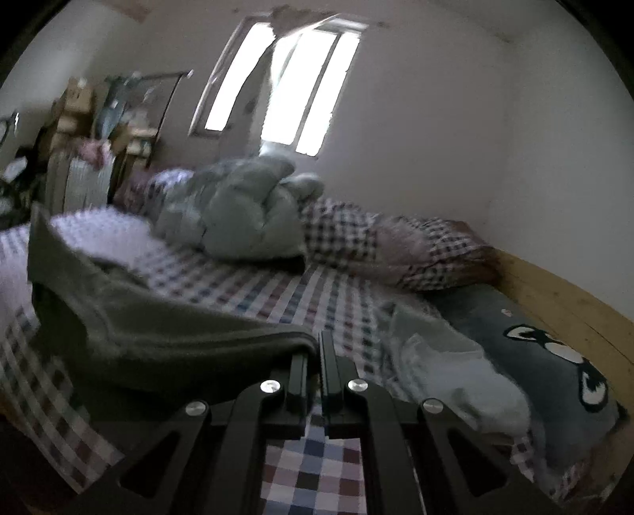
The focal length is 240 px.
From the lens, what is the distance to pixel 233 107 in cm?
117.8

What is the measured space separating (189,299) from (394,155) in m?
1.33

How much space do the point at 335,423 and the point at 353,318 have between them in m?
0.58

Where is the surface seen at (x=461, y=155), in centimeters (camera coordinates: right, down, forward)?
(94.5, -76.7, 120.2)

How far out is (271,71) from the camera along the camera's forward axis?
1107 millimetres

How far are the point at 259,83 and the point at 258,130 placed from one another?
34.2 cm

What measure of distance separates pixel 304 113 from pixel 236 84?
1.860 feet

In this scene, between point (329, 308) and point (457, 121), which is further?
point (457, 121)

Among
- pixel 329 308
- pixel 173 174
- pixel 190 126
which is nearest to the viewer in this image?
pixel 329 308

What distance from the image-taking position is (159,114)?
1.21 metres

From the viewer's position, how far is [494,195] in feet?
4.05

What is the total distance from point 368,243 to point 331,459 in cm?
81.2

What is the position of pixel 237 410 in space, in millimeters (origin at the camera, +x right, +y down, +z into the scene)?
(-23, 42, 65)

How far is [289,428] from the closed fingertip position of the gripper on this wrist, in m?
0.07

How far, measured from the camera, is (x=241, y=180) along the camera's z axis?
67.0 centimetres

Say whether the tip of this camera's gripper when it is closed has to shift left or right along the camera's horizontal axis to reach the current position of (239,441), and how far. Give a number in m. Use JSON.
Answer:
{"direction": "left", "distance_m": 0.021}

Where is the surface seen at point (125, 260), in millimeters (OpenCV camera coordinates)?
(-492, -39, 499)

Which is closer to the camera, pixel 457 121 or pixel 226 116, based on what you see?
pixel 457 121

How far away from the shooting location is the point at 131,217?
30.74 inches

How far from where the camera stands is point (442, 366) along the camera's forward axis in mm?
395

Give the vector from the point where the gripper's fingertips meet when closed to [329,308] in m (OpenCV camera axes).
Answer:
(0.042, 0.051, 0.506)

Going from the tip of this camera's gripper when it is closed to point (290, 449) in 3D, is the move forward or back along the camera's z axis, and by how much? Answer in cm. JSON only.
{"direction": "forward", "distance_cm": 10.0}

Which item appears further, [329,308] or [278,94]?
[278,94]

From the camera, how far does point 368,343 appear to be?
0.55 metres

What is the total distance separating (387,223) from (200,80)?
1653 mm

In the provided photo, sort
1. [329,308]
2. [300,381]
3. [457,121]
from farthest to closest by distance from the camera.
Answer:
[457,121], [329,308], [300,381]

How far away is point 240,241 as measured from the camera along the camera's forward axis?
0.64 meters
